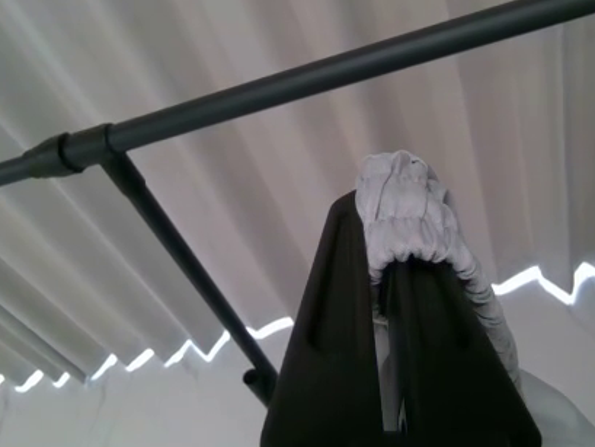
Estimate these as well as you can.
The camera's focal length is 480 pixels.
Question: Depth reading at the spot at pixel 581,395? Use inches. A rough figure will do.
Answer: 45 in

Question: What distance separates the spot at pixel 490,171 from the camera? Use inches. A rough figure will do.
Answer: 45 in

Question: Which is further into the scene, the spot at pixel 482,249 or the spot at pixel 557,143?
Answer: The spot at pixel 482,249

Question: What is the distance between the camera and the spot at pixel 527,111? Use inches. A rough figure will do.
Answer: 40 in

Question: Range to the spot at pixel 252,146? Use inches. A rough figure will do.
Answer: 45 in

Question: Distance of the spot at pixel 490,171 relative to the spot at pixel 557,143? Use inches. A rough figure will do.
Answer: 6 in

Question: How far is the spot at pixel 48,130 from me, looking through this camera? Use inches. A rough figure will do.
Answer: 46 in

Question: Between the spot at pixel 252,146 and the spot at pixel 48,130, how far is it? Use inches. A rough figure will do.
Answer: 19 in

